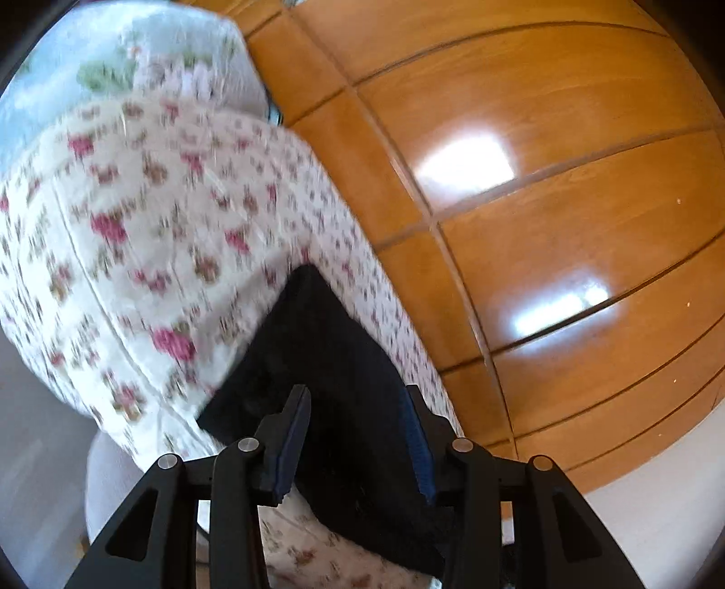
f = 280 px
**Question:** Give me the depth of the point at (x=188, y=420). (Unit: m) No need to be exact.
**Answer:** Roughly 0.14 m from the viewpoint.

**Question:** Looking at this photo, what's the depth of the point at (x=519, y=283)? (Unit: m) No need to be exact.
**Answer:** Roughly 0.57 m.

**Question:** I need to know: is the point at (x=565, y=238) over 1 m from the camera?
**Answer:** No

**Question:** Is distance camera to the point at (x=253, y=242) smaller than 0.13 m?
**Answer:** No

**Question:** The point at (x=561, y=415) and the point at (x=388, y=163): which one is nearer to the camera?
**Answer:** That's the point at (x=388, y=163).

